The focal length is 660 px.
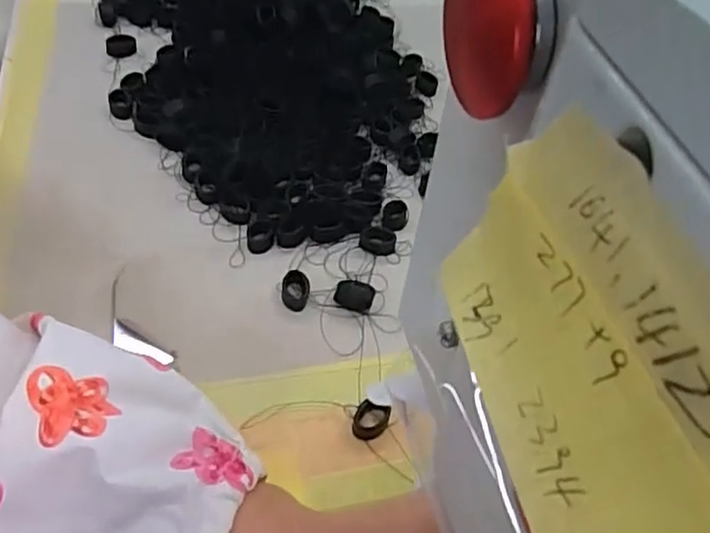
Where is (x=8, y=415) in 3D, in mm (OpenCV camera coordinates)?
(-112, 48, 218)

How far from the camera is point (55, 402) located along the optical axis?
0.720ft

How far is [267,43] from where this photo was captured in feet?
1.59

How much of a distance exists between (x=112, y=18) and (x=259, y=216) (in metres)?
0.23

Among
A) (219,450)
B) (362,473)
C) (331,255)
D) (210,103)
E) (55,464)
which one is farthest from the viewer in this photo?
(210,103)

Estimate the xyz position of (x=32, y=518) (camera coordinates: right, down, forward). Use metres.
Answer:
(-0.103, 0.080, 0.215)

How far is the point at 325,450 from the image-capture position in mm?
303

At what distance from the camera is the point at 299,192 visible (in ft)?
1.33

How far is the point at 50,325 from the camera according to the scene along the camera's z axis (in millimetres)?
253

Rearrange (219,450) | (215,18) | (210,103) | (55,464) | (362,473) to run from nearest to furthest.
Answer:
1. (55,464)
2. (219,450)
3. (362,473)
4. (210,103)
5. (215,18)

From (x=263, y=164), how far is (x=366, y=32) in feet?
0.60

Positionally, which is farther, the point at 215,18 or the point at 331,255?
the point at 215,18

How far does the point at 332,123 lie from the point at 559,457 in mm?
390

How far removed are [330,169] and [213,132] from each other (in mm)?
77

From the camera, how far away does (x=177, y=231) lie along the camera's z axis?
1.251 ft

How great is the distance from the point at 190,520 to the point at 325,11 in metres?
0.41

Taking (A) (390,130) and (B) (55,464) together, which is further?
(A) (390,130)

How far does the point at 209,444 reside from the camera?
238 millimetres

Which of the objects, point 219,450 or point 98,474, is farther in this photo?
point 219,450

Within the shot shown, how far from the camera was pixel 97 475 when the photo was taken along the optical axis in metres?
0.21

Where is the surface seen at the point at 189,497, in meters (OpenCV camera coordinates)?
(-0.054, 0.075, 0.218)

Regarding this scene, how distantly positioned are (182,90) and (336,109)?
104 mm

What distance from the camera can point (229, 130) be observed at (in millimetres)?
420
